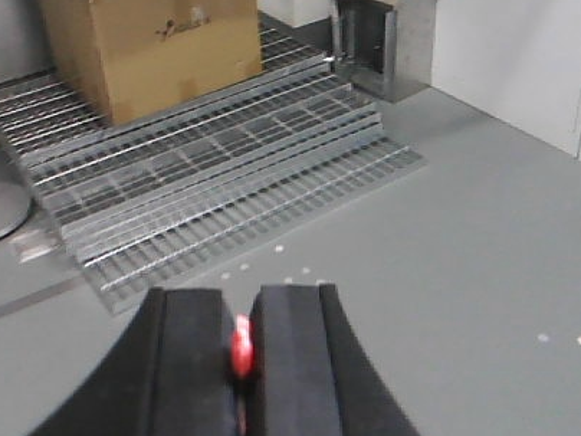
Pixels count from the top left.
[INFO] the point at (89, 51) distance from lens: 1.763 m.
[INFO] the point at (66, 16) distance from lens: 1.829 m.
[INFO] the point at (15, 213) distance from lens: 1.865 m.
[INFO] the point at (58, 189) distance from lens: 1.728 m.
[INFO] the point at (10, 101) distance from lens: 2.033 m.
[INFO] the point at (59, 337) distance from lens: 1.537 m.
